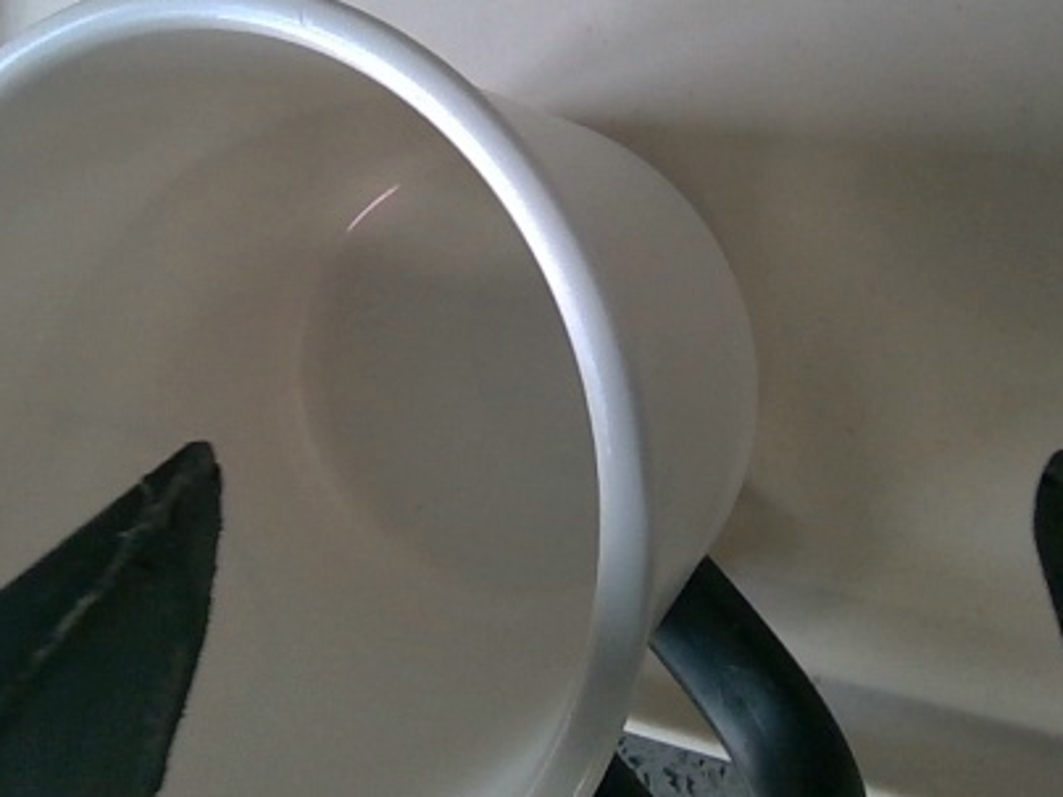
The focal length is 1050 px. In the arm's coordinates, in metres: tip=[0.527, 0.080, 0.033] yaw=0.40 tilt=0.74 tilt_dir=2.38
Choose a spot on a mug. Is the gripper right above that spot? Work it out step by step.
Mug: pixel (214, 211)
Spot straight below the gripper: (627, 478)
Offset right in the image ≈ -0.070 m
Offset up in the image ≈ 0.034 m
Image right, in the arm's axes = (cos(yaw), sin(yaw)) = (cos(0.40), sin(0.40)) = (0.921, 0.389)
Image up, in the arm's axes = (-sin(yaw), cos(yaw)) = (-0.389, 0.921)
Move = offset right × image right + offset up × image up = -0.070 × (0.921, 0.389) + 0.034 × (-0.389, 0.921) = (-0.078, 0.004) m
Goal = tip + move = (0.527, 0.080) + (-0.078, 0.004) = (0.449, 0.084) m
Distance to move = √((-0.078)² + 0.004²) = 0.078 m
Lined up (within 0.02 m)? 0.078 ≥ 0.02, so no
